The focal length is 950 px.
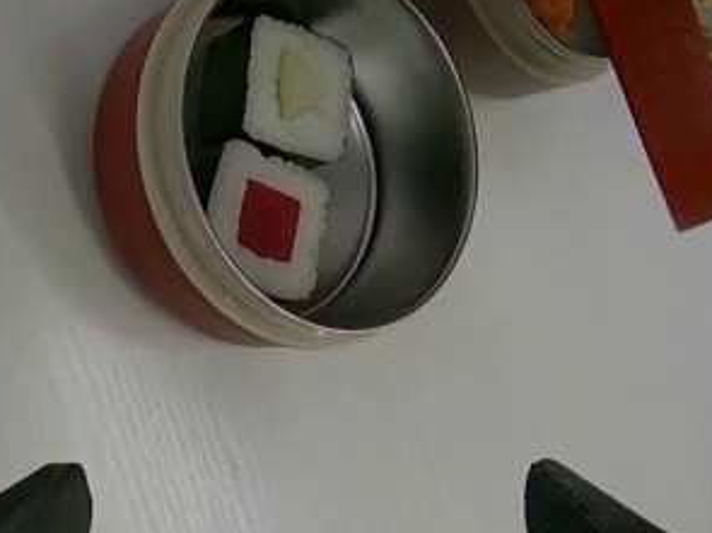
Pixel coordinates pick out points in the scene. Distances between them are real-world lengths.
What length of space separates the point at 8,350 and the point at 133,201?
0.06m

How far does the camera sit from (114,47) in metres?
0.29

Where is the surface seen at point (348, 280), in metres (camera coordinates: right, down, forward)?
(-0.003, 0.005, 0.328)

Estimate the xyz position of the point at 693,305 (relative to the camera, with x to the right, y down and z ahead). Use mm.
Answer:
(169, 20, 486)

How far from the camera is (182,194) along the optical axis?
0.808 ft

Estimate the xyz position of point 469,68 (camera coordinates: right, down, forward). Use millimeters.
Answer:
(42, -74, 369)

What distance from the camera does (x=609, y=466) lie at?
432mm

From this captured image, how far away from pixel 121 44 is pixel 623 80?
0.489ft

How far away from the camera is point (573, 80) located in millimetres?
372

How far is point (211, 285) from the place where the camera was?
259mm

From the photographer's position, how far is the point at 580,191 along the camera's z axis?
433mm

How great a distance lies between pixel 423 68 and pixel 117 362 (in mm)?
136

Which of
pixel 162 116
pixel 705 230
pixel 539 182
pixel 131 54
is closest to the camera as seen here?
pixel 162 116

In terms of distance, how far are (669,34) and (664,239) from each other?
248 mm

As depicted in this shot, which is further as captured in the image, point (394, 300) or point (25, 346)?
point (394, 300)

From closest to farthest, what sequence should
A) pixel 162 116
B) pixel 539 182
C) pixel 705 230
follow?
1. pixel 162 116
2. pixel 539 182
3. pixel 705 230

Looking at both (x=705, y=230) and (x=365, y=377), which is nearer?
(x=365, y=377)

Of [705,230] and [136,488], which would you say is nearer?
[136,488]

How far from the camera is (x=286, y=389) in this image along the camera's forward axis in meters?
0.32

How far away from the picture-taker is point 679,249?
0.48 meters

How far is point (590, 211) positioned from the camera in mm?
437

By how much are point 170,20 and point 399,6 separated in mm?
76

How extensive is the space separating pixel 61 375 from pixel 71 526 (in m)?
0.14
